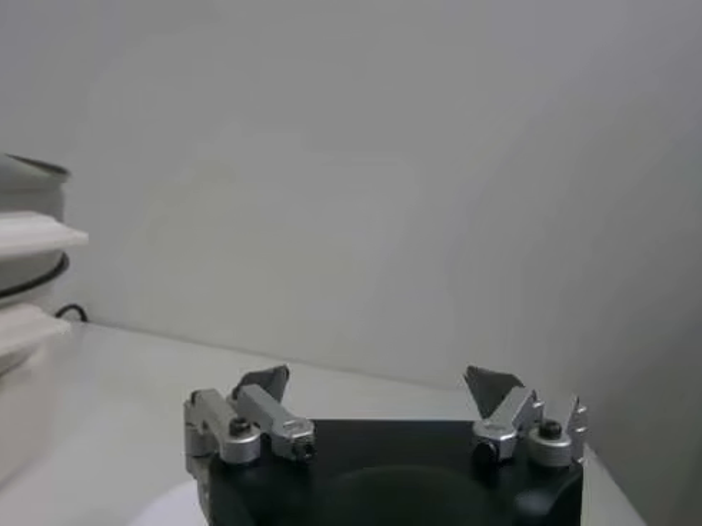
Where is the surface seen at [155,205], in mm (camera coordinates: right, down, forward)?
(-250, -74, 607)

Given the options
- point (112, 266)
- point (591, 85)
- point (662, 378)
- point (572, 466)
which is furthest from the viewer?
point (112, 266)

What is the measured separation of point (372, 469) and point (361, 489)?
0.01m

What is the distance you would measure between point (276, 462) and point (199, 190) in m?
0.51

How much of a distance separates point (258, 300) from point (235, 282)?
3.8 centimetres

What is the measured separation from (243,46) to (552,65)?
352 mm

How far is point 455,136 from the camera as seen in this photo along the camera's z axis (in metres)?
0.54

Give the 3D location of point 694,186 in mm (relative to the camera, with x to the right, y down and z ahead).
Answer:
(378, -84, 514)

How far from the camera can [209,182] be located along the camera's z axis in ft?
1.96

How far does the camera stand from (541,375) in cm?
57.9

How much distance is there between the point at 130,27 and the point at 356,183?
34.1 cm

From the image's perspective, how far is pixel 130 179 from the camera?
612mm

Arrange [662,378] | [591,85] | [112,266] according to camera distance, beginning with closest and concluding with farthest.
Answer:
[591,85] < [662,378] < [112,266]

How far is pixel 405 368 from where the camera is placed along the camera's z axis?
0.60m

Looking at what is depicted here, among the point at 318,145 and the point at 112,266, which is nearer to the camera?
the point at 318,145

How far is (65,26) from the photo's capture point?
1.963 ft

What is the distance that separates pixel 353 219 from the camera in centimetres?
57.1

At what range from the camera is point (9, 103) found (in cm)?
62.3

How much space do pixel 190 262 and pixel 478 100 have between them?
0.40 m

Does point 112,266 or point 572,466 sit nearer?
point 572,466

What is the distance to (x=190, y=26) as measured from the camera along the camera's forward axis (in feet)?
1.89

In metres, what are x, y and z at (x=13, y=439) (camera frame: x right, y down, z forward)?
(-0.237, 0.124, 0.331)

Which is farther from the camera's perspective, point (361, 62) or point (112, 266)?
point (112, 266)
